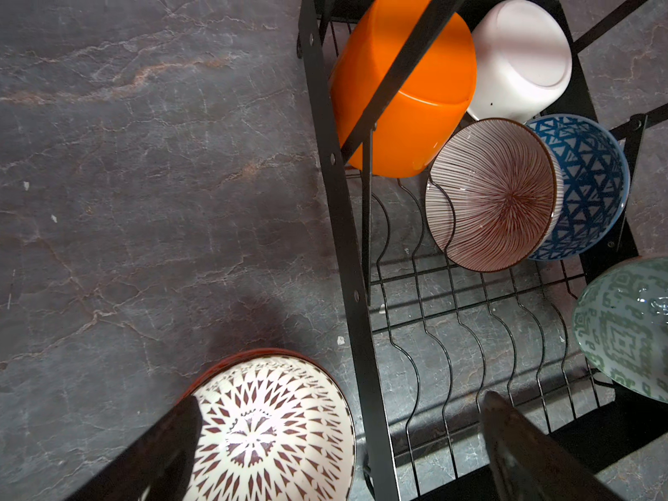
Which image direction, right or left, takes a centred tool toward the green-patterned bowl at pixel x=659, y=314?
right

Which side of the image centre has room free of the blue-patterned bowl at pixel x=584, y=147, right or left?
left

